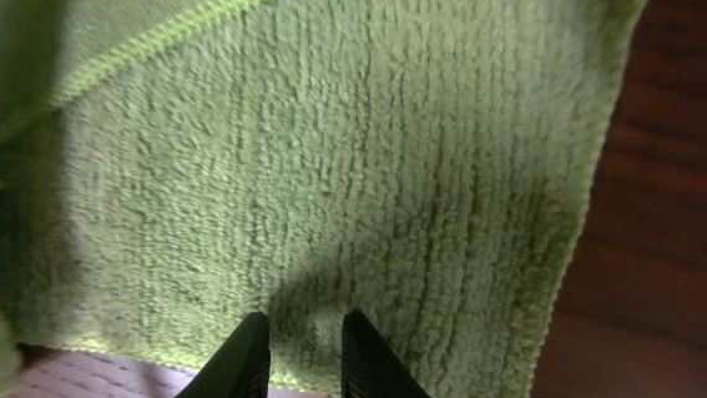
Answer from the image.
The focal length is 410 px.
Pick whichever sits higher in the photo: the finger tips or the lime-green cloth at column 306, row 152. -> The lime-green cloth at column 306, row 152.
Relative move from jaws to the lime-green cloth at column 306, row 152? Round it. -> 0 cm to the right, 4 cm up, 2 cm forward.
